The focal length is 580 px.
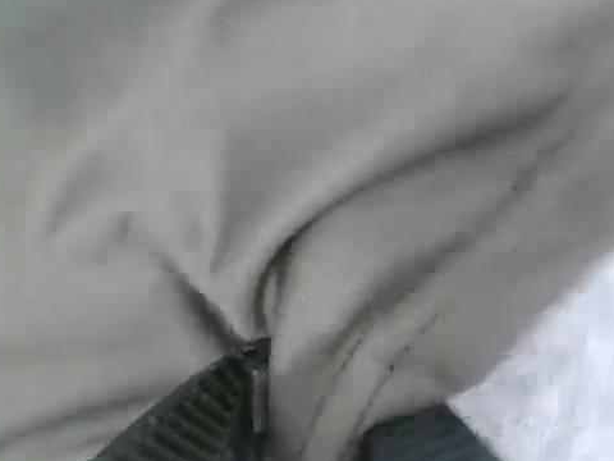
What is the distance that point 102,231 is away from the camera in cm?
12.9

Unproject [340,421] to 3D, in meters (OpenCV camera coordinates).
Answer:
(0.006, 0.036, 0.107)

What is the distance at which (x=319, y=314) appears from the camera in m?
0.116

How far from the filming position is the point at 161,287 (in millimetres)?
132

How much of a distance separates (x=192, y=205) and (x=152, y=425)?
0.048m

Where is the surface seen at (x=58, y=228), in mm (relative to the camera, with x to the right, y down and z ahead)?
(-54, 0, 128)

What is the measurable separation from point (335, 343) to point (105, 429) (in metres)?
0.065

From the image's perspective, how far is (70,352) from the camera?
0.136 m

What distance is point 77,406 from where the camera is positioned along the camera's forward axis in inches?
5.45

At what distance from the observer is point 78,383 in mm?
137

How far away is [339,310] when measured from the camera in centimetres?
11.6

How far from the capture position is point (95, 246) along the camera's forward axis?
0.130 metres

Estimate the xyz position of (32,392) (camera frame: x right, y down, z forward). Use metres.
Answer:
(-0.065, 0.038, 0.137)

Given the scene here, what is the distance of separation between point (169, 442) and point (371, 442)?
3.4 centimetres

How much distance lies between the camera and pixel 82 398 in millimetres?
138
